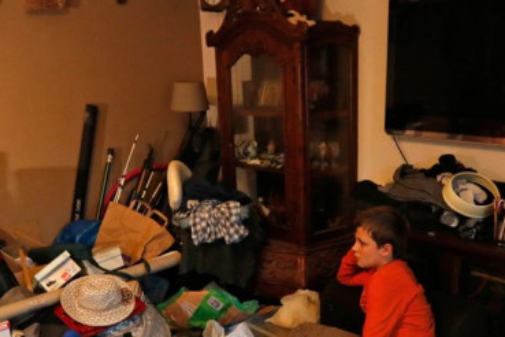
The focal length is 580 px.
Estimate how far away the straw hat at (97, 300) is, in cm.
233.6
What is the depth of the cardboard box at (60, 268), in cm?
257.4
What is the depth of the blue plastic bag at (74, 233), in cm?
306.1
